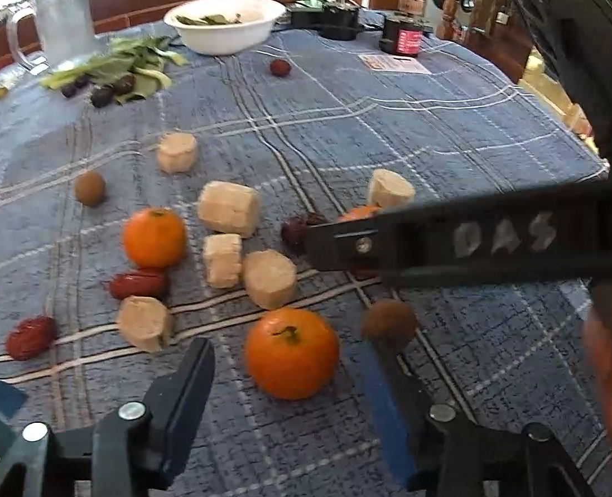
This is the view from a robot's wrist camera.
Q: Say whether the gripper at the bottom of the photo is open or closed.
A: Open, with its fingers apart.
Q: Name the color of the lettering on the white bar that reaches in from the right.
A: The bar is black; its lettering is whitish.
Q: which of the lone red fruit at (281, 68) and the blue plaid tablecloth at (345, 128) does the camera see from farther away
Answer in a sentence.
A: From the camera's viewpoint, the farther of the lone red fruit at (281, 68) and the blue plaid tablecloth at (345, 128) is the lone red fruit.
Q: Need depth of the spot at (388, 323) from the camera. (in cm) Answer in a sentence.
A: The spot at (388, 323) sits 13.4 cm from the camera.
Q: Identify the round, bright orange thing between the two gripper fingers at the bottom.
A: It is a small orange citrus fruit, like a mandarin.
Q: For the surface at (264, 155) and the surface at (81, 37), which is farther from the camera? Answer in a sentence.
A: Of the surface at (264, 155) and the surface at (81, 37), the more distant from the viewpoint is the surface at (81, 37).
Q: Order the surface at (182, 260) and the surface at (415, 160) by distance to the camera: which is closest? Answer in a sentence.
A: Comparing how far the surface at (182, 260) and the surface at (415, 160) are from the camera, the nearer is the surface at (182, 260).
